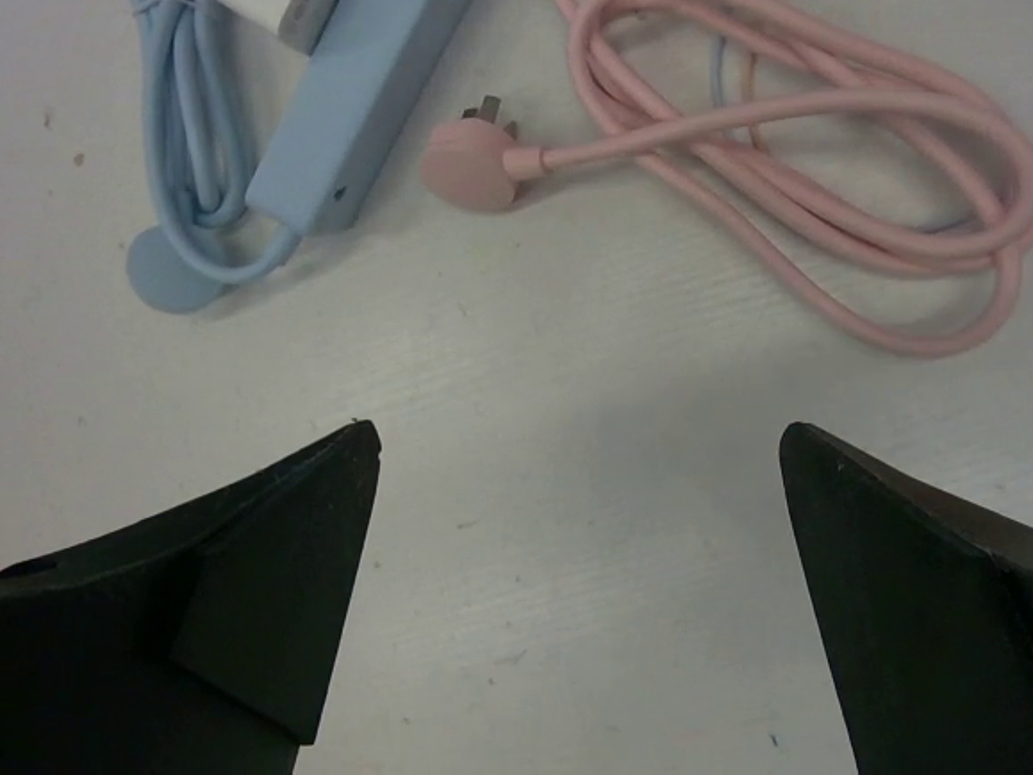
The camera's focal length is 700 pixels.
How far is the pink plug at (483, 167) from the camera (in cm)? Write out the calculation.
Actual size ≈ 3.7 cm
Opposite edges: (447, 124), (514, 205)
Size in the image = √((514 − 447)² + (205 − 124)²) = 105 px
Depth = focal length × actual size ÷ size in the image = 700 × 3.7 ÷ 105 = 24.7 cm
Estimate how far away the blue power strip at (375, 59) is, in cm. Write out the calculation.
Actual size ≈ 4.1 cm
Opposite edges: (325, 32), (424, 86)
Size in the image = √((424 − 325)² + (86 − 32)²) = 113 px
Depth = focal length × actual size ÷ size in the image = 700 × 4.1 ÷ 113 = 25.4 cm
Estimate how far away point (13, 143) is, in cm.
34.0
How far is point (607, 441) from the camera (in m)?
0.270
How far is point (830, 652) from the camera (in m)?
0.123
